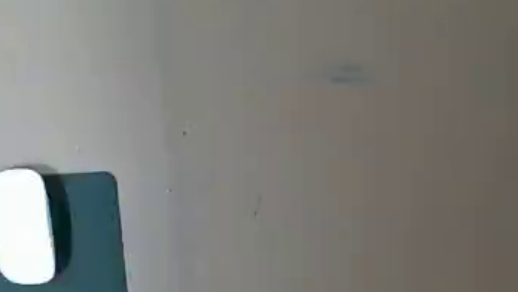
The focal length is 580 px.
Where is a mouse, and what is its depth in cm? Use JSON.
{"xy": [21, 225], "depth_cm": 55.4}
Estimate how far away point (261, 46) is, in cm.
53.6
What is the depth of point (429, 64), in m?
0.534
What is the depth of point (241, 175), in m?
0.555
